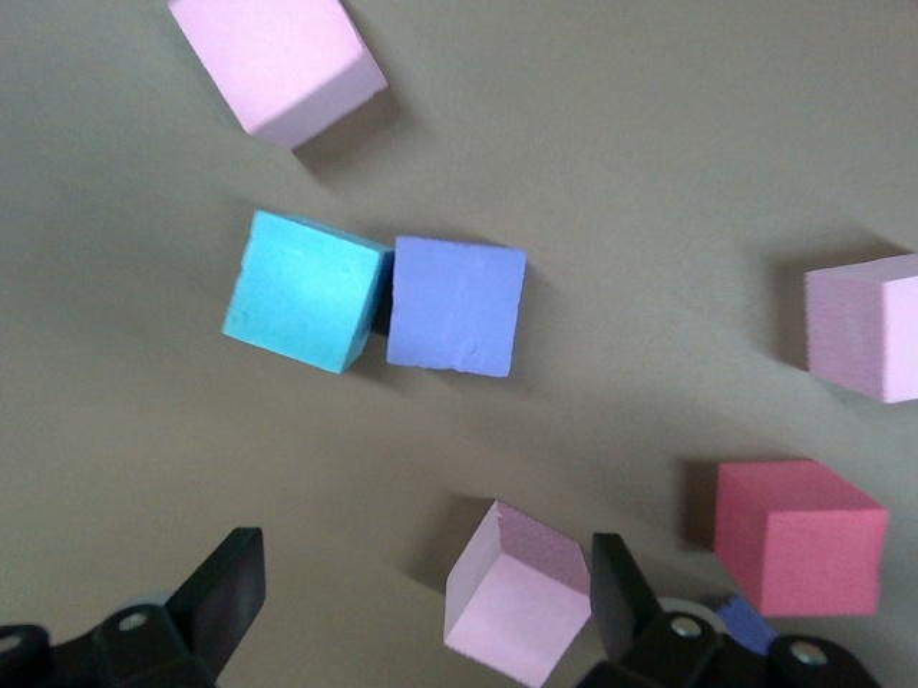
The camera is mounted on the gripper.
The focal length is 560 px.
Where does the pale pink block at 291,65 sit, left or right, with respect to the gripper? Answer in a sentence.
The pale pink block at 291,65 is positioned to the gripper's left.
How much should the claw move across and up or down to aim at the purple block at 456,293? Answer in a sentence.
Aligning the claw with the purple block at 456,293 in the gripper's frame takes 0.7 cm right and 8.0 cm up.
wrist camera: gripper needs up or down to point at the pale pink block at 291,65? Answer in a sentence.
For the jaws to point directly at the pale pink block at 291,65, the camera frame direction is up.
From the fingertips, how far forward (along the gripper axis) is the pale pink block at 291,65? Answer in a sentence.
Looking down the gripper's axis, the fingertips are behind the pale pink block at 291,65 by 8.9 cm.
